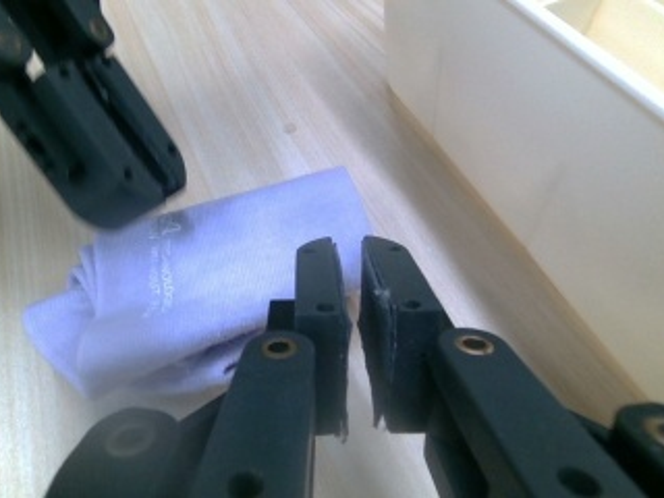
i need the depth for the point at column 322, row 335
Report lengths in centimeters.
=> 6.6 centimeters
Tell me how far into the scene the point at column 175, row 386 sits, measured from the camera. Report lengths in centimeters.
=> 13.0 centimeters
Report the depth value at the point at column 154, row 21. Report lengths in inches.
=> 9.8 inches
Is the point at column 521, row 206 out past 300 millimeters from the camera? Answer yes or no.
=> no
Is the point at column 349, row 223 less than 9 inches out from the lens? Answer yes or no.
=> yes
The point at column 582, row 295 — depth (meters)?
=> 0.136 meters
